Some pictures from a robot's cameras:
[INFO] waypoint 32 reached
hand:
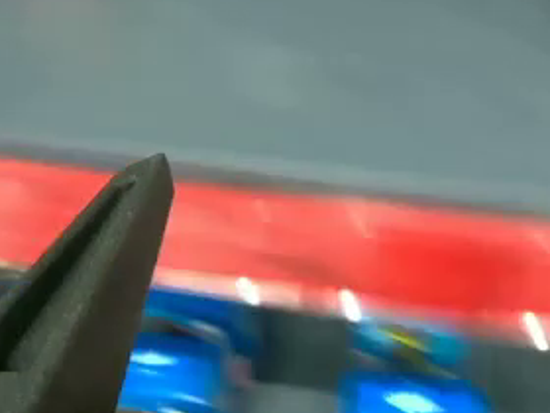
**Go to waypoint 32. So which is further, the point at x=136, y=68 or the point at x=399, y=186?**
point at x=136, y=68

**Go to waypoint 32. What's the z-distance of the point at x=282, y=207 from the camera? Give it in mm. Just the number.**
221

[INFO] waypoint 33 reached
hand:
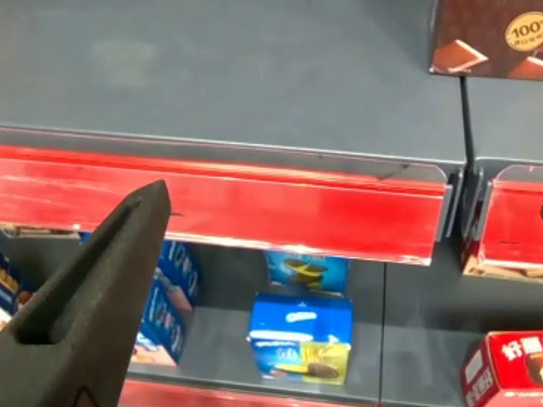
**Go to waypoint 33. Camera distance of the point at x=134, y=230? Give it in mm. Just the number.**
104

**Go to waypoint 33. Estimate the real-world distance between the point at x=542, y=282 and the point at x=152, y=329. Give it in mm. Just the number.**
454

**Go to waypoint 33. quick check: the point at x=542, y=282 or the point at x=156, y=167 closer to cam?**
point at x=156, y=167

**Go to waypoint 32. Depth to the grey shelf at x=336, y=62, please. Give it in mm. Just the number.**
240

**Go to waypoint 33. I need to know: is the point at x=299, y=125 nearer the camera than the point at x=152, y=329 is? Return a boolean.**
true

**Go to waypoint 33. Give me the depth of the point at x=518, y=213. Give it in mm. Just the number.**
190

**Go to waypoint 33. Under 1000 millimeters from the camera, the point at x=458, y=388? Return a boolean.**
true

